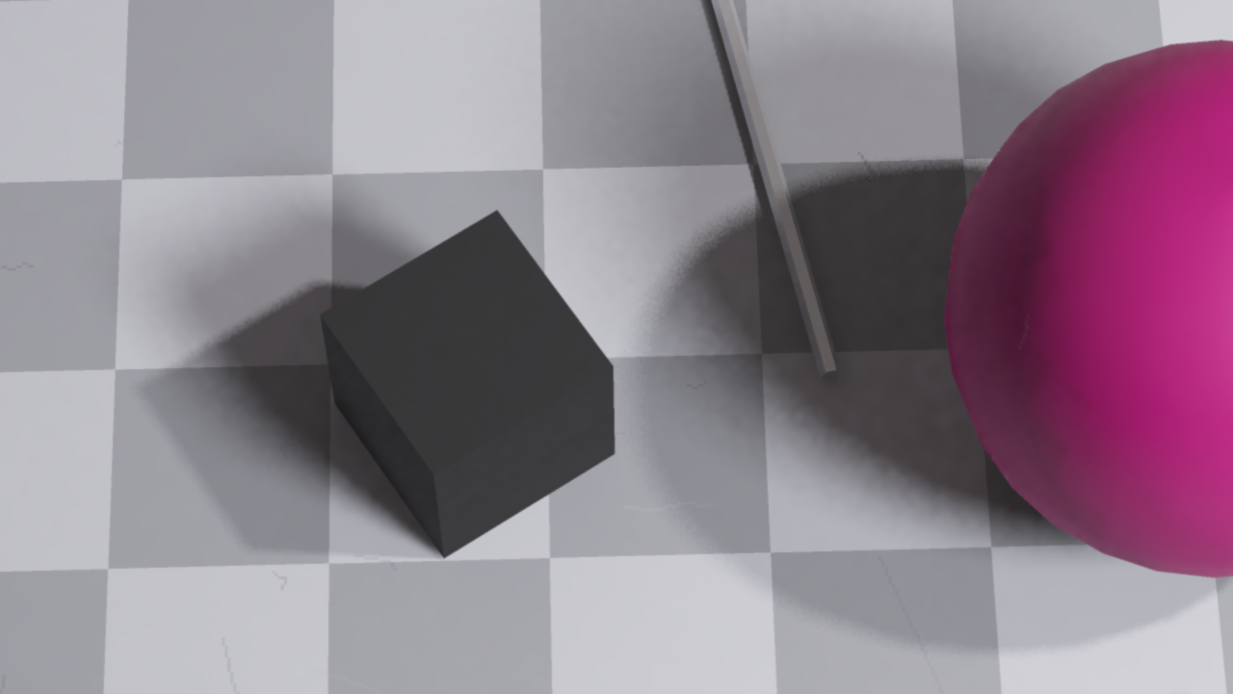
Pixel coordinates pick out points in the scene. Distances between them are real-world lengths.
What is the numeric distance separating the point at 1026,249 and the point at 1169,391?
0.028 metres

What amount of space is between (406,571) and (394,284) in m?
0.043

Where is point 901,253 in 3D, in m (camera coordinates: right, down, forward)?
(0.043, -0.014, 0.585)

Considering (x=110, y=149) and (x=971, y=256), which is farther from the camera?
(x=110, y=149)

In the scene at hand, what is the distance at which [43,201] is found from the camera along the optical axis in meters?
0.589

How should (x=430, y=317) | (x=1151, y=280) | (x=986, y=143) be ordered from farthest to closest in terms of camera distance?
(x=986, y=143), (x=430, y=317), (x=1151, y=280)

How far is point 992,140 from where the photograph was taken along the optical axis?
59.3cm

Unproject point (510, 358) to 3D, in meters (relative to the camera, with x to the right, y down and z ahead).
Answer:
(-0.015, 0.002, 0.544)

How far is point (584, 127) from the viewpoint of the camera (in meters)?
0.594

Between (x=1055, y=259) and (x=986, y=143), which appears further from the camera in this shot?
(x=986, y=143)

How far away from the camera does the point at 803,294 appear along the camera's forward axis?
1.898 feet

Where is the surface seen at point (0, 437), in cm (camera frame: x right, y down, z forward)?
(-9.0, 1.3, 57.2)

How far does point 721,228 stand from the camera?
0.586 metres

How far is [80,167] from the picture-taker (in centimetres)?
59.2

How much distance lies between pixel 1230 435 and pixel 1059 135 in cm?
4.7

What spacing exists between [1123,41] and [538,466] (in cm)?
11.8

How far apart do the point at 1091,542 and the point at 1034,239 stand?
4.6 cm

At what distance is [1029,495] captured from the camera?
0.535 metres

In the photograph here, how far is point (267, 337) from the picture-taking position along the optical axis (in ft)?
1.900

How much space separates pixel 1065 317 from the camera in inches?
20.10

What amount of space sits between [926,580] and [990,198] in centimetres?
6.4

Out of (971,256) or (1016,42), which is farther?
(1016,42)

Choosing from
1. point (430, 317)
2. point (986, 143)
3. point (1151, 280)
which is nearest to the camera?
point (1151, 280)
